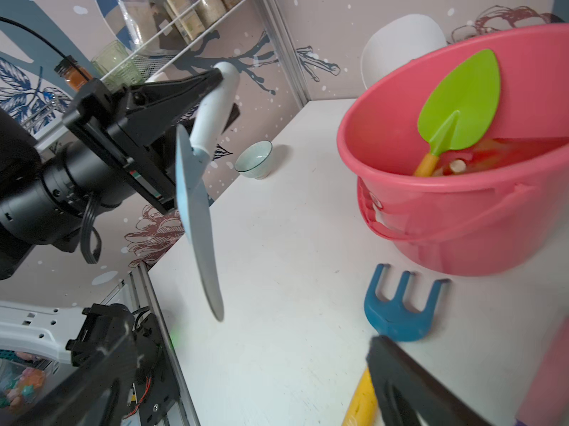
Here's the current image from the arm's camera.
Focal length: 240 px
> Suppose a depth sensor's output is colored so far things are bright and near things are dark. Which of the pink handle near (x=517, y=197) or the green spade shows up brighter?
the green spade
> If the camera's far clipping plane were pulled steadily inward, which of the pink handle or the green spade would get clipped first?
the green spade
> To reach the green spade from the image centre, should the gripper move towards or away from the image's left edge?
away from
